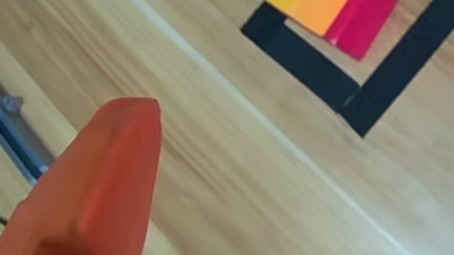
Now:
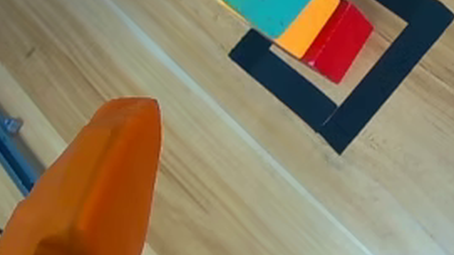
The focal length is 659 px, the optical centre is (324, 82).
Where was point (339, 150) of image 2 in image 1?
[361, 132]
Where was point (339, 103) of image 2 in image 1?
[361, 82]
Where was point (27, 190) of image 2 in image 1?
[29, 177]
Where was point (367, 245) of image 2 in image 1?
[393, 234]
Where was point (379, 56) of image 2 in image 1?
[404, 31]
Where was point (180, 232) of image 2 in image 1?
[193, 218]
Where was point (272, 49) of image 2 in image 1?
[287, 23]
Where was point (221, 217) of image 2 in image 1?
[237, 203]
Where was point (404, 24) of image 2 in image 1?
out of view
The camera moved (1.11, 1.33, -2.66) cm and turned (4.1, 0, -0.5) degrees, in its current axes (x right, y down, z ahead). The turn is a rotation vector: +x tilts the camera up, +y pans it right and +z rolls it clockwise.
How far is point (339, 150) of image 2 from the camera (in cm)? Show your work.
In image 1: (361, 132)
Lens distortion: small
Corrected for the turn = (361, 132) rotated by (-4.1, 0, 0.5) degrees = (361, 180)
Parallax in y = 180 - 150 = 30 px
Pixels from centre = 180 - 82 = 98 px
Depth = (focal length * move down - pixels from centre * move ahead) / parallax = (659 * 1.33 - 98 * (-2.66)) / 30 = (876.47 - (-260.68)) / 30 = 1137.15 / 30 = 37.9 cm
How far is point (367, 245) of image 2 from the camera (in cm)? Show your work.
In image 1: (393, 234)
Lens distortion: small
Corrected for the turn = (393, 234) rotated by (-4.1, 0, 0.5) degrees = (393, 285)
Parallax in y = 285 - 245 = 40 px
Pixels from centre = 285 - 82 = 203 px
Depth = (focal length * move down - pixels from centre * move ahead) / parallax = (659 * 1.33 - 203 * (-2.66)) / 40 = (876.47 - (-539.98)) / 40 = 1416.45 / 40 = 35.4 cm
